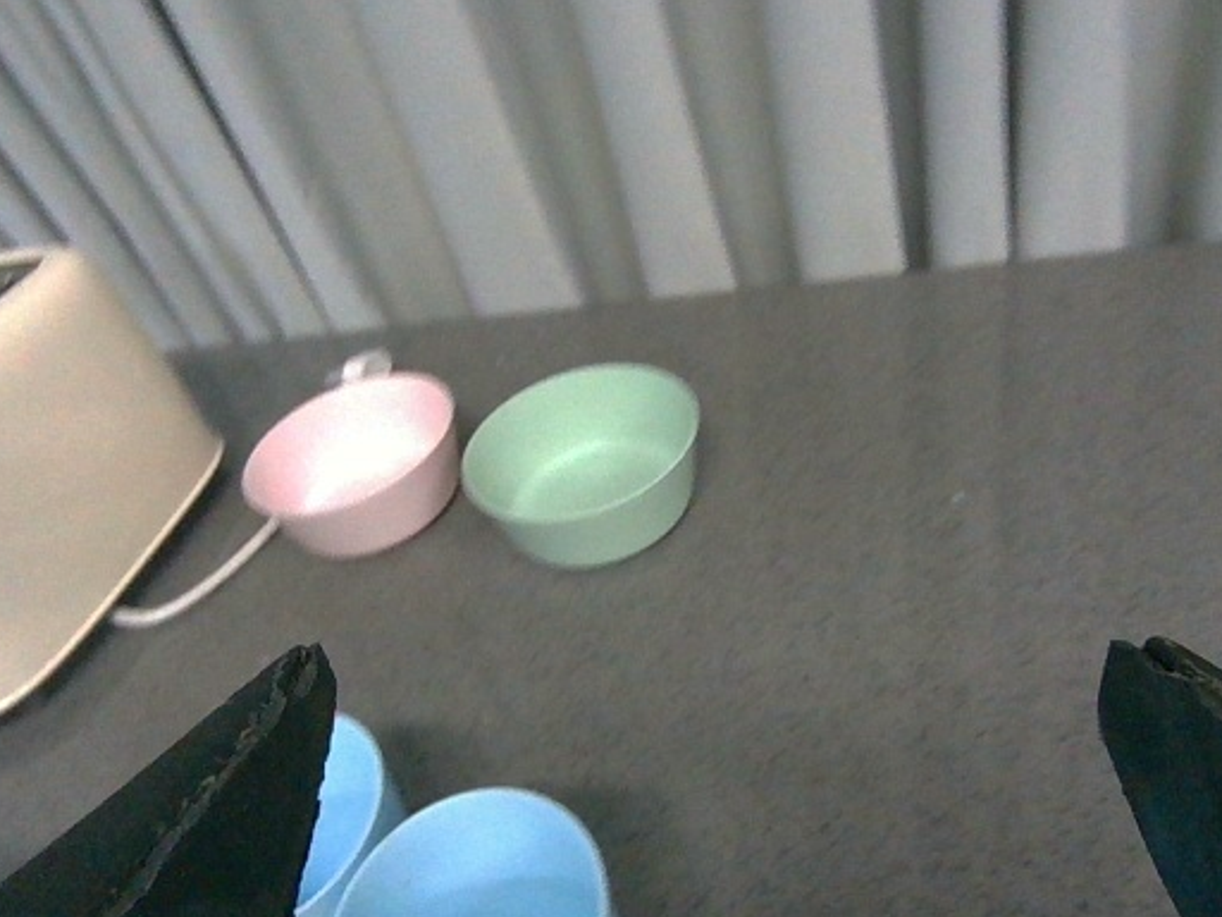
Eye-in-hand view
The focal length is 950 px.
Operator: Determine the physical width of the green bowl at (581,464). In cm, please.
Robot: 11.5
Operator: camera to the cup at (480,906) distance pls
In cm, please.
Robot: 29.3
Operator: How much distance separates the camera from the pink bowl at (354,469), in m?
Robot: 0.552
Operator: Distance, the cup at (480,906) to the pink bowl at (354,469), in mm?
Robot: 310
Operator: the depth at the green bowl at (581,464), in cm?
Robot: 50.9
